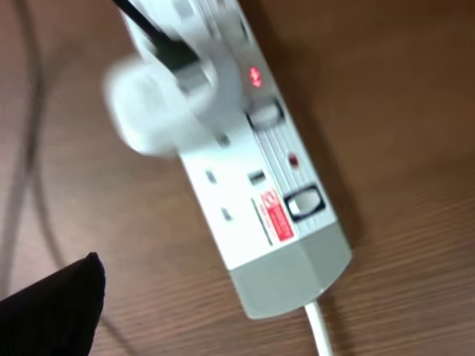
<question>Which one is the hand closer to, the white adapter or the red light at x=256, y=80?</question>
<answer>the white adapter</answer>
